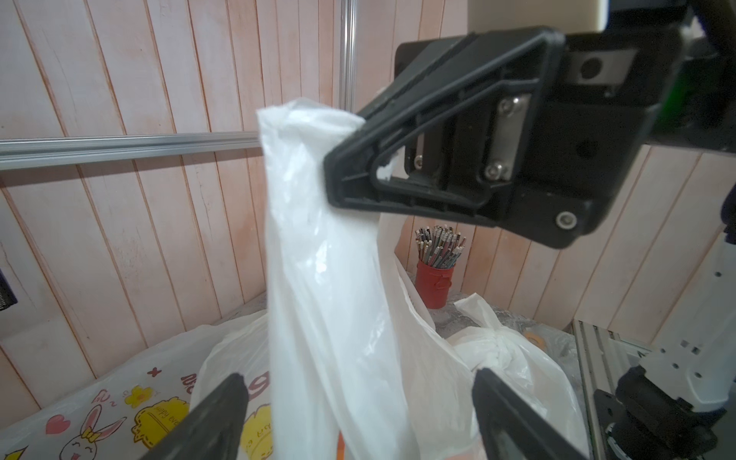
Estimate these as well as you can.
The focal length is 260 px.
Give me the range from the camera to the point at x=621, y=378. Answer in mm. 373
Quick one: depth of the point at x=70, y=219 in mm? 374
Next, the distance between the point at x=621, y=378 and the point at x=209, y=180. Answer in mm. 774
Compare the depth of the point at x=502, y=404 and the point at x=81, y=40. Which is farther? point at x=81, y=40
Guess how far the point at x=262, y=91 is from the lens. Answer in mm. 585
in the picture how much farther away the point at x=209, y=180 is than the point at x=606, y=211
Answer in mm. 448
